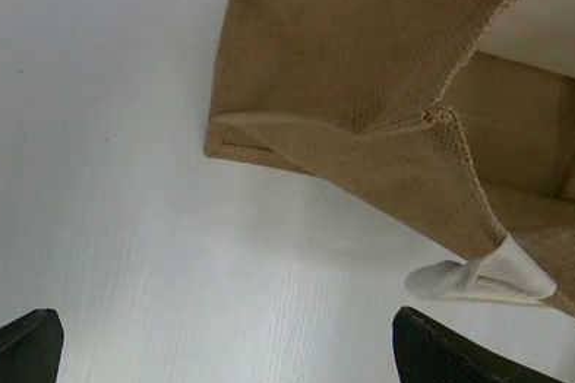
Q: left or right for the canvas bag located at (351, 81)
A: Right.
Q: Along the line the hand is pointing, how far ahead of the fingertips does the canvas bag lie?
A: ~183 mm.
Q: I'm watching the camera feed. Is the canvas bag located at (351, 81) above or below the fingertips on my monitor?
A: Above.
